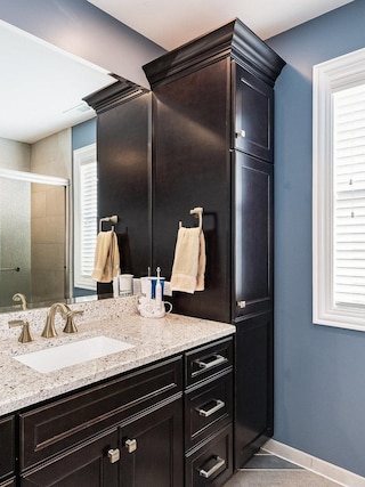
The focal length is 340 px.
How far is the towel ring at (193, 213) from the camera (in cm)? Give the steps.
Edge pixels: (178, 221), (203, 221)
Real size ≈ 13.7 cm
Size in pixels = 203 - 178 = 25 px
Distance from the camera = focal length × real size / size in pixels = 340 × 13.7 / 25 = 186.3 cm
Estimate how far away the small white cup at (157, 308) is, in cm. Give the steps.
Edge pixels: (137, 305), (171, 312)
Real size ≈ 19.9 cm
Size in pixels = √((171 - 137)² + (312 - 305)²) = 35 px
Distance from the camera = focal length × real size / size in pixels = 340 × 19.9 / 35 = 193.3 cm
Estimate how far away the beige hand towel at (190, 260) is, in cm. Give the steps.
Edge pixels: (190, 227), (187, 293)
Real size ≈ 35.9 cm
Size in pixels = √((190 - 187)² + (293 - 227)²) = 66 px
Distance from the camera = focal length × real size / size in pixels = 340 × 35.9 / 66 = 184.9 cm
